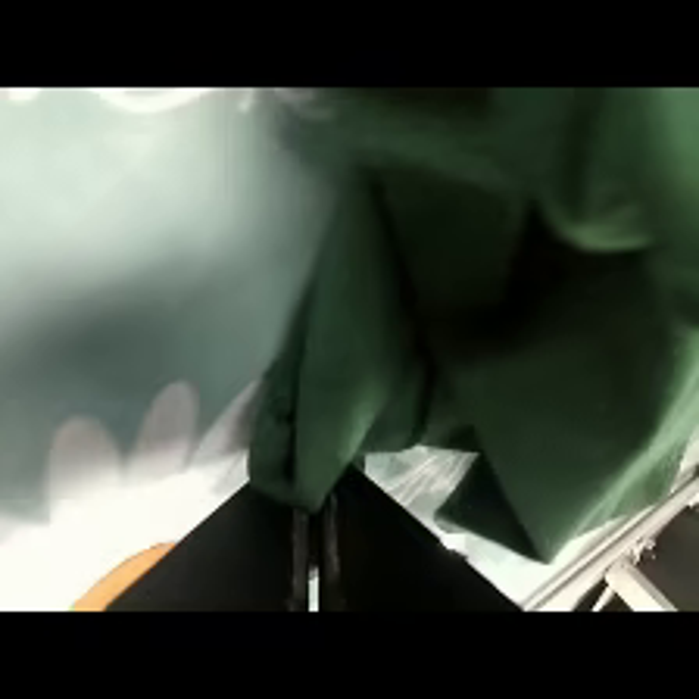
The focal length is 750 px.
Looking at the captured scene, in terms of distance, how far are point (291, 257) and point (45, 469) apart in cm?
6.1

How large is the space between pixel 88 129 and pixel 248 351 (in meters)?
0.061

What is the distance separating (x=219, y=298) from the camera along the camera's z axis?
0.468ft

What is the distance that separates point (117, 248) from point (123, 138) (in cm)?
1.8

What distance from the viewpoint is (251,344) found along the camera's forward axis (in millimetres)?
155

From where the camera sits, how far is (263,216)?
13.8 cm

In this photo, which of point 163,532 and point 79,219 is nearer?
point 79,219

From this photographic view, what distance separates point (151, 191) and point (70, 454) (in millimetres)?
51

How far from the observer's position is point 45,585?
149 mm

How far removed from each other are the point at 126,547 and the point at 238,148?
3.45 inches

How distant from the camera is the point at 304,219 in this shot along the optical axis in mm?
144

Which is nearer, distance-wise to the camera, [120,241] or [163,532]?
[120,241]

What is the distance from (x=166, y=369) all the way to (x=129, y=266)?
0.025m

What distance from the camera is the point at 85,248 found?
0.117 metres

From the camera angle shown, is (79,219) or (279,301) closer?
(79,219)

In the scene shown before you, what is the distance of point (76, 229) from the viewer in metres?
0.114

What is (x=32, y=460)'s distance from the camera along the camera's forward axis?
0.132m

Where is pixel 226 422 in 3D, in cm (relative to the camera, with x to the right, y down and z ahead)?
(-2.2, 1.3, 16.3)

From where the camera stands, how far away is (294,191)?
0.139 metres

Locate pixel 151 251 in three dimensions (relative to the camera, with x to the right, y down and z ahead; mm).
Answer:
(-29, -19, 126)

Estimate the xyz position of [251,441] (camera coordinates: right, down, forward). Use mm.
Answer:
(-17, 18, 170)
